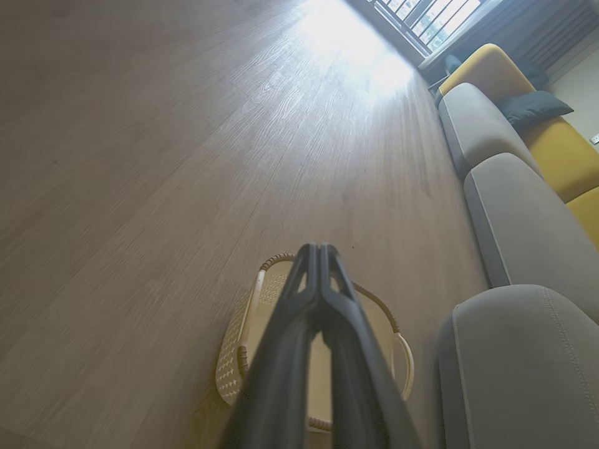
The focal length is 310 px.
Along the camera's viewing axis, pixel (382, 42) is 107.2 inches out.
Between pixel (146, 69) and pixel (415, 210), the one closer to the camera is pixel (146, 69).
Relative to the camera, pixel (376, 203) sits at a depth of 42.4 inches.
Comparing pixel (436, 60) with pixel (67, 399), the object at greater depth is pixel (436, 60).
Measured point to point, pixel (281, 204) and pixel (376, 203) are 16.7 inches apart.
